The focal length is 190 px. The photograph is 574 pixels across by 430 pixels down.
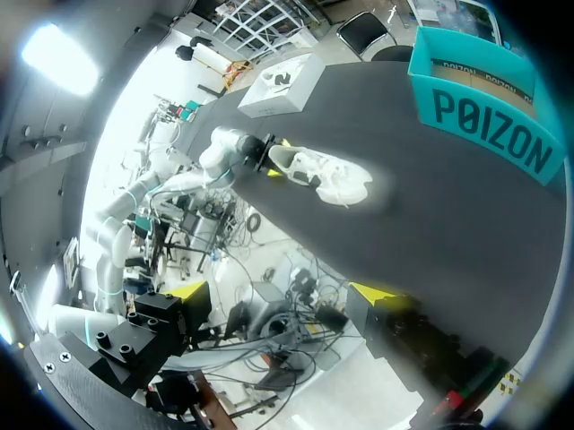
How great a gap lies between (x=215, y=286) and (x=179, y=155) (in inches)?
121.67

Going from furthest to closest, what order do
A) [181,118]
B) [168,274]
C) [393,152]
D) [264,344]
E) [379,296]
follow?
[168,274], [181,118], [264,344], [393,152], [379,296]

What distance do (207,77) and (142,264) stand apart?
200.72 inches

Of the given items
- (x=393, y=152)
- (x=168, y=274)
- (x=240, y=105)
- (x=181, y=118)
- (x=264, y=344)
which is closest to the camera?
(x=393, y=152)

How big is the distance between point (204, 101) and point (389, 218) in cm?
527.1

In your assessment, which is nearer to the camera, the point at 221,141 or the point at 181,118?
the point at 221,141

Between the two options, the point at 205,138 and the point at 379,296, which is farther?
the point at 205,138

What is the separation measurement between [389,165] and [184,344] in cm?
47.2

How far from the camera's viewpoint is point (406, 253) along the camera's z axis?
315 mm

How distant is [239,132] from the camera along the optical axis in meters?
0.625

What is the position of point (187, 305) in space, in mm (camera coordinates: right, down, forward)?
(-48, 46, 82)

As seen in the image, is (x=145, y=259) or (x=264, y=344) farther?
(x=145, y=259)

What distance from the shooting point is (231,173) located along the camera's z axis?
0.729 metres

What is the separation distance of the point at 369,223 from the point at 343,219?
0.066 meters

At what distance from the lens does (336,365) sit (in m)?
0.796

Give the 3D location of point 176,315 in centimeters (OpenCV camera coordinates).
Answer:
(-5.0, 4.7, 7.1)

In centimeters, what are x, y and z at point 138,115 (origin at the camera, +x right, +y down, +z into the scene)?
(-325.6, -234.1, 294.7)

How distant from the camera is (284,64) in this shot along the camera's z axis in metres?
0.686

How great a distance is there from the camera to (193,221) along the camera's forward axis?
2.051 metres

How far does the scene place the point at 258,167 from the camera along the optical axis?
605 millimetres

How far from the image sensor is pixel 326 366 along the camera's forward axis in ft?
2.447

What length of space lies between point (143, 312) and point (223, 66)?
5661mm

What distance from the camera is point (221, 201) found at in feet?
7.526
